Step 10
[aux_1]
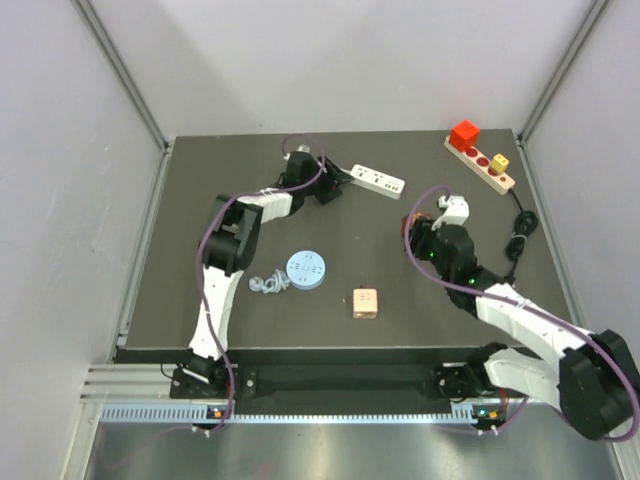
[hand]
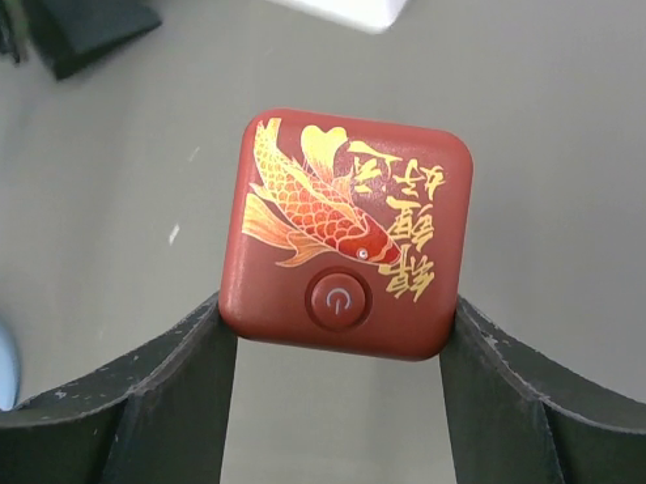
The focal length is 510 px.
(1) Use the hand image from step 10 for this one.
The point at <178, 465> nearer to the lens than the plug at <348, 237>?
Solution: yes
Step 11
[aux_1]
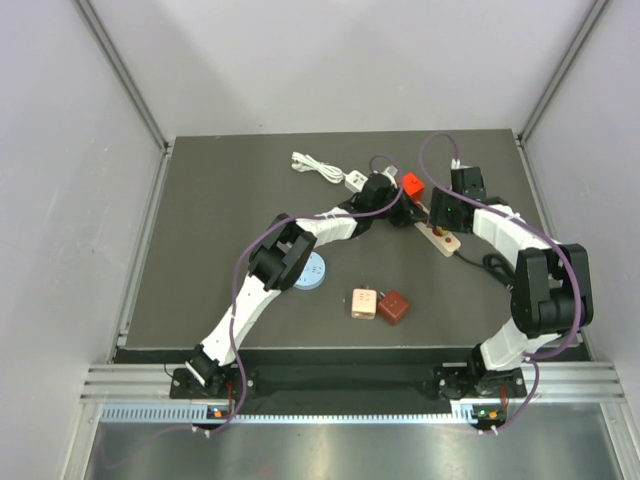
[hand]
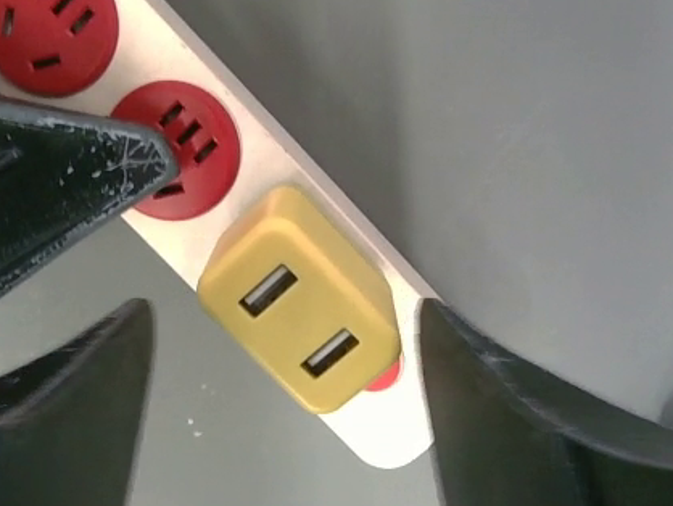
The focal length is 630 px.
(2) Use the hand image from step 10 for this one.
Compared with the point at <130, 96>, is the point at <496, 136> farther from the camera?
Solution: no
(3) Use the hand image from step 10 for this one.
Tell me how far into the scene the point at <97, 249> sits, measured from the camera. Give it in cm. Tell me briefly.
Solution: About 32.6 cm.
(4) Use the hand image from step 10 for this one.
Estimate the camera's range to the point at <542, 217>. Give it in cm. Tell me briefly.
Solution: Maybe 25.6 cm.
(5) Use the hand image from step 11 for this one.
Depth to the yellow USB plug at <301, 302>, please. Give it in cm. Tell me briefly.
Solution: About 14.6 cm.
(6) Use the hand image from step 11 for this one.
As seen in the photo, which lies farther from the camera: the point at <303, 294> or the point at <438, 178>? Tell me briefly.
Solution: It's the point at <438, 178>.
